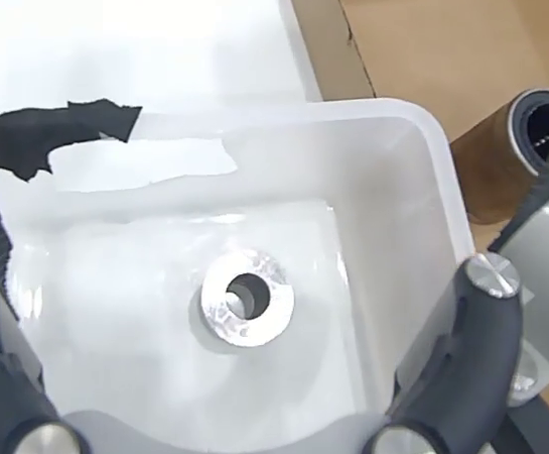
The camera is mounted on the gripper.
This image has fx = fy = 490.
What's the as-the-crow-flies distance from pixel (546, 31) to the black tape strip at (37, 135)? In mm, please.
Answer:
roughly 329 mm
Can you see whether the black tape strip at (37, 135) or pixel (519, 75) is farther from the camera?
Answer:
pixel (519, 75)
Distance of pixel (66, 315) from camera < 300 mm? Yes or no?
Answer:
yes
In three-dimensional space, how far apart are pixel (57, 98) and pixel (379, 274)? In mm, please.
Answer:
roughly 198 mm
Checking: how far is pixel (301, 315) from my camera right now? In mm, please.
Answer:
roughly 259 mm
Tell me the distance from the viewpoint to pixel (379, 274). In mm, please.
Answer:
roughly 240 mm
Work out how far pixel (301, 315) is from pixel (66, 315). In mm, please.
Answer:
roughly 115 mm
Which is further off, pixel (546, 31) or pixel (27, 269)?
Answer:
pixel (546, 31)
